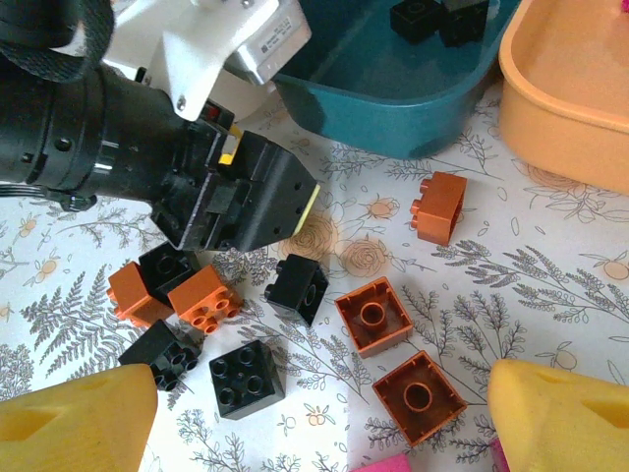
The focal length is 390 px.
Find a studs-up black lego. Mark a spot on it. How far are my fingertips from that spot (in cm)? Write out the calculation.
Where the fingertips would meet: pixel (322, 382), depth ≈ 9.3 cm
Studs-up black lego: pixel (246, 378), depth ≈ 20.4 cm
Forward = object depth − fingertip depth = 20.4 − 9.3 = 11.1 cm
Right of the fingertips ≈ -3.9 cm
Down from the fingertips ≈ 4.0 cm
Straight-line distance = √(forward² + right² + down²) = √(11.1² + (-3.9)² + 4.0²) = 12.4 cm
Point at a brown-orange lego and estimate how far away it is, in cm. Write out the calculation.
Pixel: (435, 213)
Edge pixels: (424, 239), (449, 174)
Span in pixels = √((449 − 424)² + (239 − 174)²) = 70 px
Real span ≈ 4.2 cm
Distance from the camera = focal length × real span ÷ span in pixels = 390 × 4.2 ÷ 70 = 23.4 cm
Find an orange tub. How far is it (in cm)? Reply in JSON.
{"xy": [564, 48], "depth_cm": 28.6}
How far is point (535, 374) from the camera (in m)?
0.081
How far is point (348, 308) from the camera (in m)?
0.217
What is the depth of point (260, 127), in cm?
32.7
